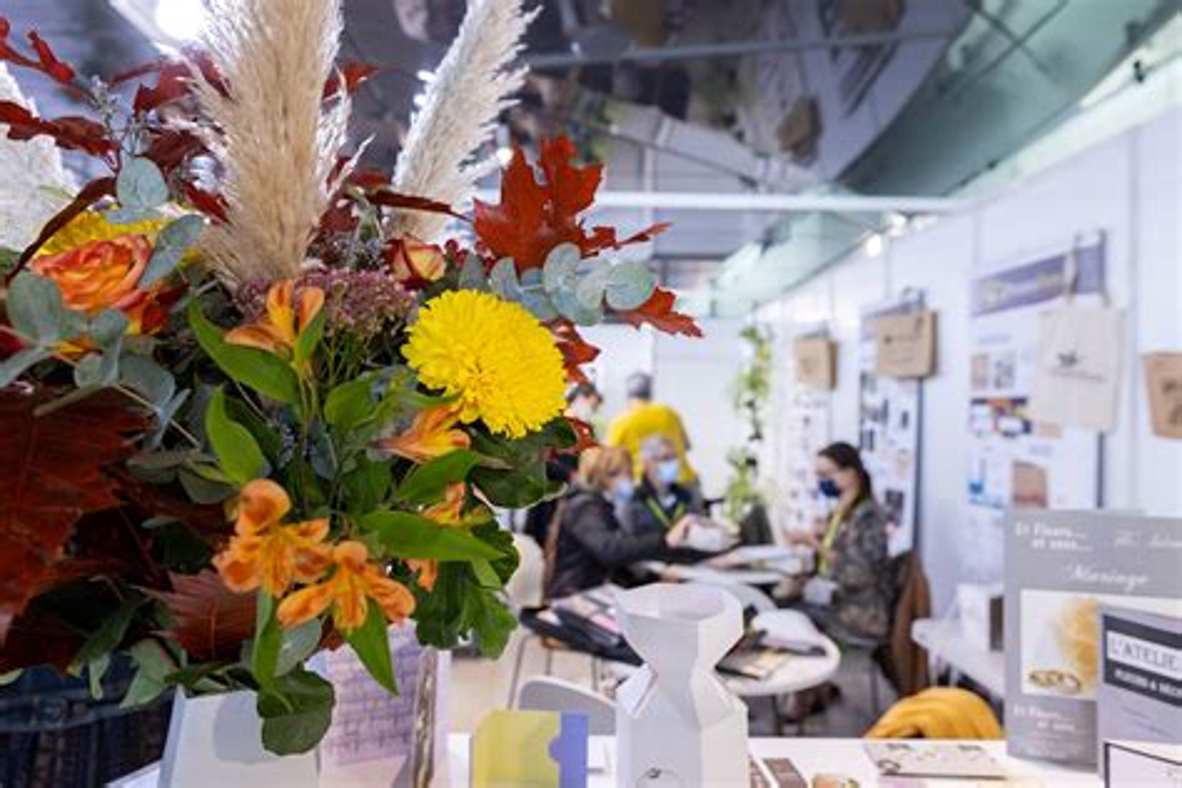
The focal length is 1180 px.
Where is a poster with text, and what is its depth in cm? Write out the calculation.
Position in the image: (1006, 400)
Opposite edges: (998, 579), (1041, 258)
Size in the image = √((1041 - 998)² + (579 - 258)²) = 324 px
Physical size ≈ 134.1 cm
Depth = focal length · physical size / size in the image = 1180 · 134.1 / 324 = 488.4 cm
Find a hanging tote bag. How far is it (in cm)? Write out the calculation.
Position in the image: (1078, 362)
Opposite edges: (1073, 250), (1076, 425)
Size in the image = √((1076 - 1073)² + (425 - 250)²) = 175 px
Physical size ≈ 62.5 cm
Depth = focal length · physical size / size in the image = 1180 · 62.5 / 175 = 421.4 cm
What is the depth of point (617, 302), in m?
1.85
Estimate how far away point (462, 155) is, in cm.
190.4
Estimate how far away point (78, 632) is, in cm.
181.5
